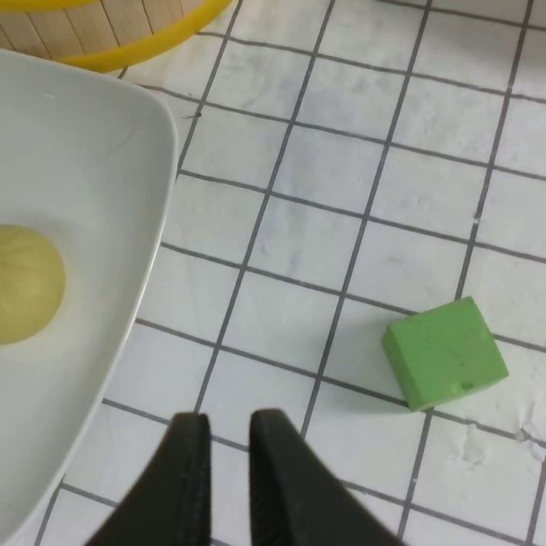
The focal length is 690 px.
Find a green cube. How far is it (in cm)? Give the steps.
Location: (444, 357)
Edge pixels: (393, 372), (491, 335)
Size in the image = √((491 - 393)² + (372 - 335)²) = 105 px
Actual size ≈ 4.1 cm
Distance = focal length · actual size / size in the image = 690 · 4.1 / 105 = 26.9 cm
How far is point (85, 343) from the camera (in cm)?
32.5
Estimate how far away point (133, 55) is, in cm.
37.1
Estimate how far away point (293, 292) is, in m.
0.325
